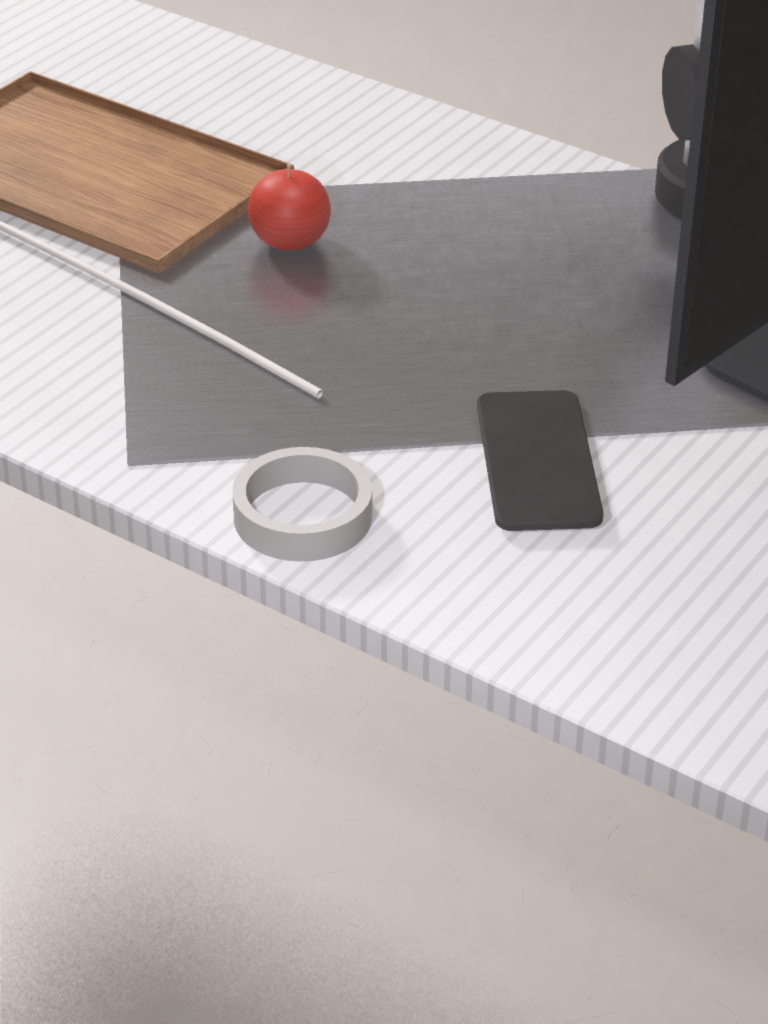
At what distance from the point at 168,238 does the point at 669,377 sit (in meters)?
0.498

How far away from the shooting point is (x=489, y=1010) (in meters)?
2.350

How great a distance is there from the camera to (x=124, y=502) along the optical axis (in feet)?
4.990

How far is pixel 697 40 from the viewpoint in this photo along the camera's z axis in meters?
1.741

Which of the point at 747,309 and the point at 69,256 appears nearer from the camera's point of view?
the point at 747,309

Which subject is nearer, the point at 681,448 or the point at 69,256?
the point at 681,448

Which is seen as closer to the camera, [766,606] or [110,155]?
[766,606]

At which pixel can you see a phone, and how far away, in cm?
[538,461], 154.2 cm

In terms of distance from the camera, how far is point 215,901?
246.5 centimetres

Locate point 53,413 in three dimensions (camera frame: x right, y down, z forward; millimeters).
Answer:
(-238, -71, 1601)

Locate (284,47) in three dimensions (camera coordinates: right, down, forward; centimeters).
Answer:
(-18.1, -84.7, 405.8)

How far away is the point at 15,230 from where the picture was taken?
5.828ft

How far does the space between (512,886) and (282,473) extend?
107.5 cm

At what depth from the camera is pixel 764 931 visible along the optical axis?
7.995ft

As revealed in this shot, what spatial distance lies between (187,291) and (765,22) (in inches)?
21.89

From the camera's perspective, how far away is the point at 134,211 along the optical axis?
5.929 feet

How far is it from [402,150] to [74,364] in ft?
1.323

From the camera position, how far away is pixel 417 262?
1.755 meters
